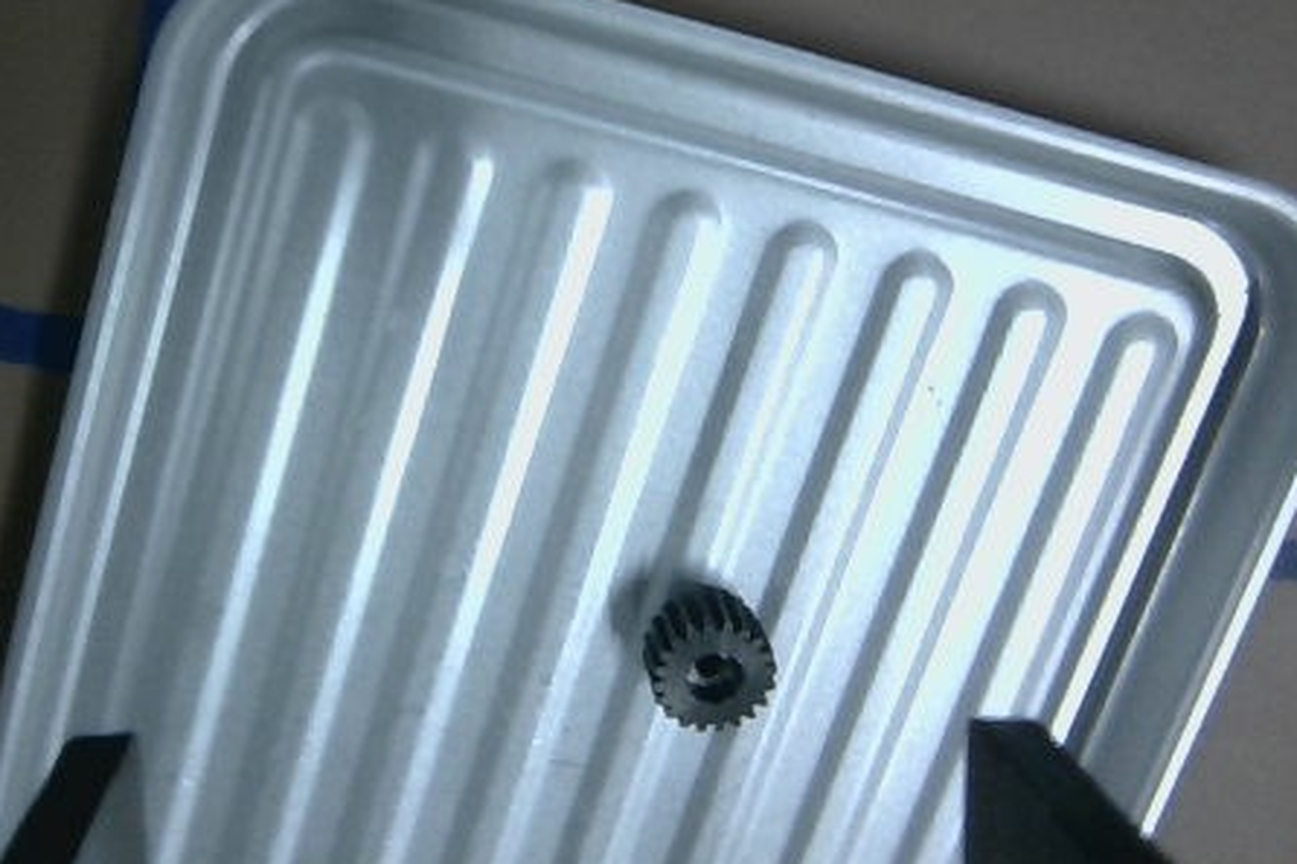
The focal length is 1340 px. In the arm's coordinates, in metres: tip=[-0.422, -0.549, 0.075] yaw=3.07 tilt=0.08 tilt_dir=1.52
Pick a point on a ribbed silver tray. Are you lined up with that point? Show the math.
Ribbed silver tray: at (527, 306)
Where the gripper would land: (516, 541)
Error right in the image ≈ 0.002 m
Error up in the image ≈ 0.041 m
Image right, in the arm's axes = (cos(yaw), sin(yaw)) = (cos(3.07), sin(3.07)) = (-0.997, 0.072)
Image up, in the arm's axes = (-sin(yaw), cos(yaw)) = (-0.072, -0.997)
Move = error right × image right + error up × image up = 0.002 × (-0.997, 0.072) + 0.041 × (-0.072, -0.997) = (-0.005, -0.041) m
New position = tip + move = (-0.422, -0.549) + (-0.005, -0.041) = (-0.427, -0.590) m
Distance to move = √((-0.005)² + (-0.041)²) = 0.041 m
Lined up (within 0.02 m)? 0.041 ≥ 0.02, so no
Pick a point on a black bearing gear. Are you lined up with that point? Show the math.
Black bearing gear: at (708, 656)
Where the gripper would land: (516, 541)
Error right in the image ≈ 0.031 m
Error up in the image ≈ -0.019 m
Image right, in the arm's axes = (cos(yaw), sin(yaw)) = (cos(3.07), sin(3.07)) = (-0.997, 0.072)
Image up, in the arm's axes = (-sin(yaw), cos(yaw)) = (-0.072, -0.997)
Move = error right × image right + error up × image up = 0.031 × (-0.997, 0.072) + (-0.019) × (-0.072, -0.997) = (-0.030, 0.021) m
New position = tip + move = (-0.422, -0.549) + (-0.030, 0.021) = (-0.452, -0.528) m
Distance to move = √((-0.030)² + 0.021²) = 0.037 m
Lined up (within 0.02 m)? 0.037 ≥ 0.02, so no
